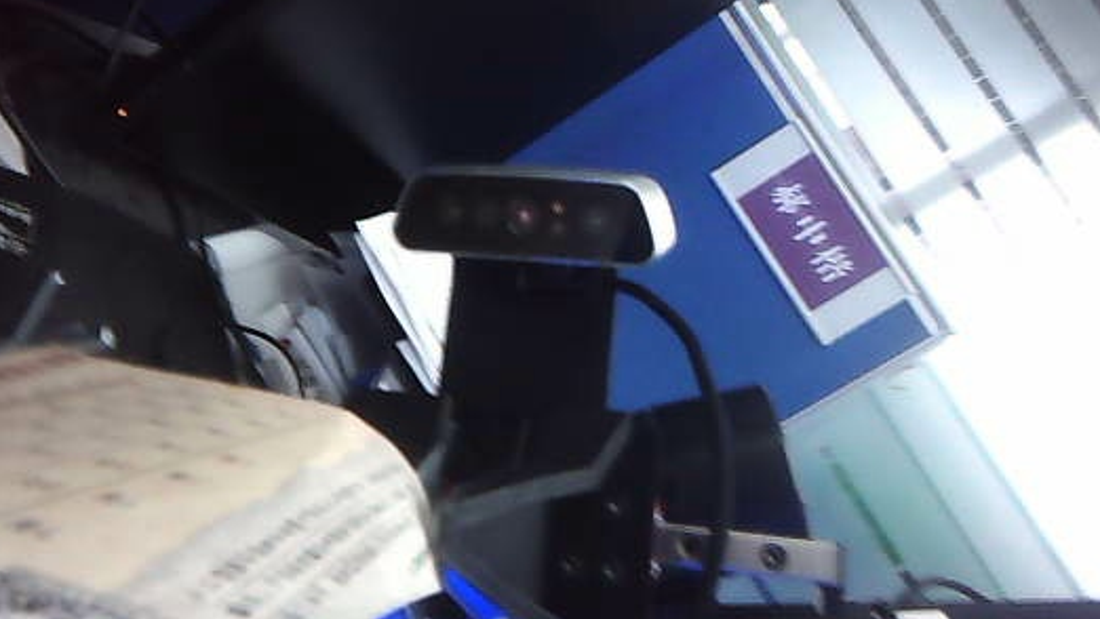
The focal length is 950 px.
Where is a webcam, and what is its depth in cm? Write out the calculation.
Position in the image: (529, 213)
Edges: (400, 205), (673, 222)
Span in pixels = √((673 - 400)² + (222 - 205)²) = 274 px
True span ≈ 7.7 cm
Distance from the camera = focal length × true span / span in pixels = 950 × 7.7 / 274 = 26.7 cm
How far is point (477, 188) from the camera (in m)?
0.266
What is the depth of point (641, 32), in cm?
80.0
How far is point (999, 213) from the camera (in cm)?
87.8
